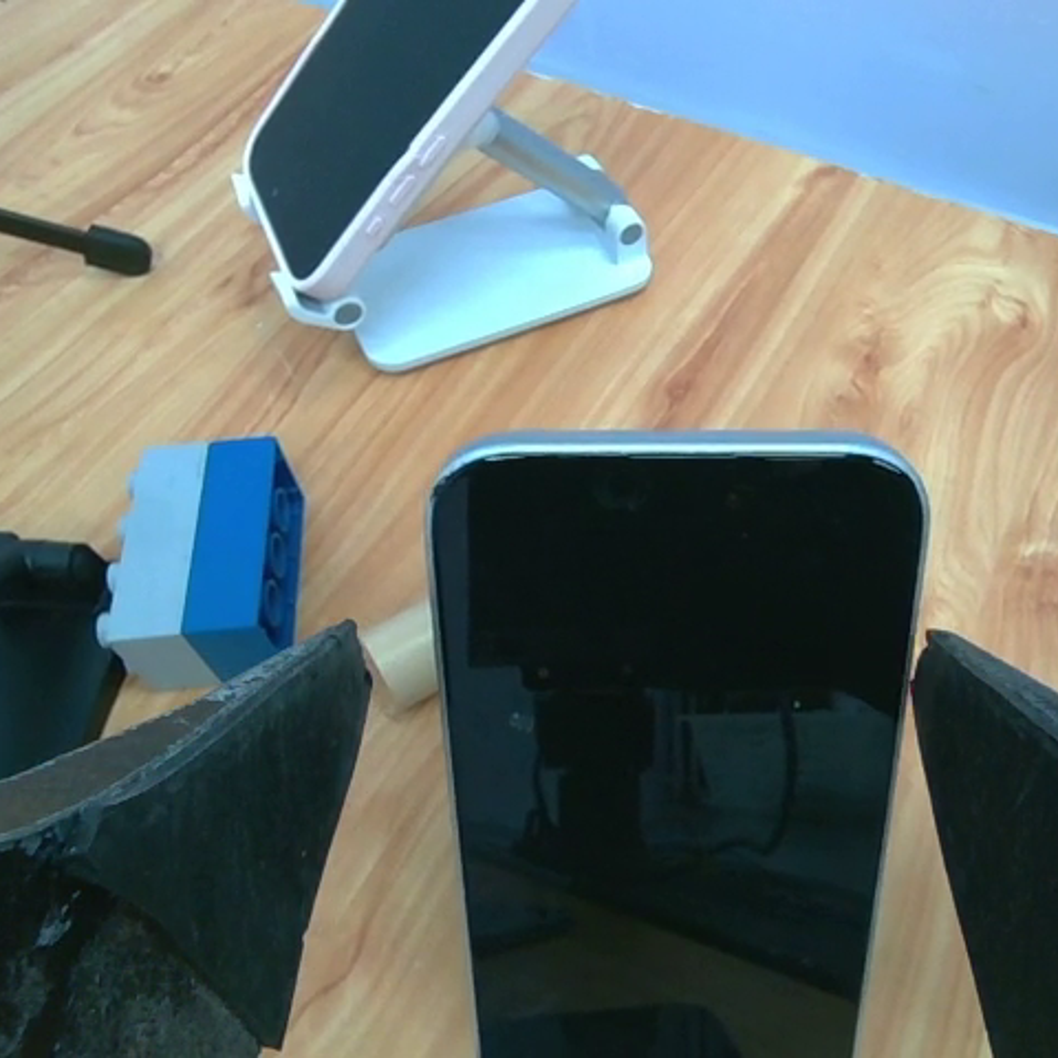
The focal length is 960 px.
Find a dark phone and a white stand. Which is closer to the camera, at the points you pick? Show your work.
Dark phone: pixel (675, 585), depth: about 13.8 cm
White stand: pixel (486, 274), depth: about 35.0 cm
Compare the depths: 13.8 < 35.0
Closer: dark phone
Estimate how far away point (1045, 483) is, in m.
0.312
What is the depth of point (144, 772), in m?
0.087
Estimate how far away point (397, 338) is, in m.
0.332
